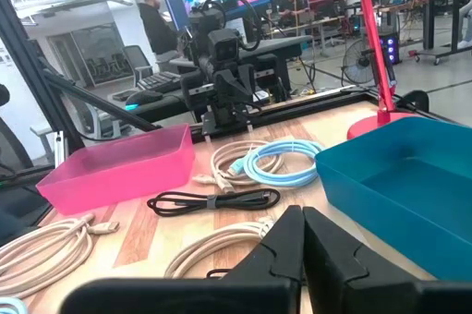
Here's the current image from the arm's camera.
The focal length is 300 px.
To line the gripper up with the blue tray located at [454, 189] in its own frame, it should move 0.22 m to the right and 0.11 m down.
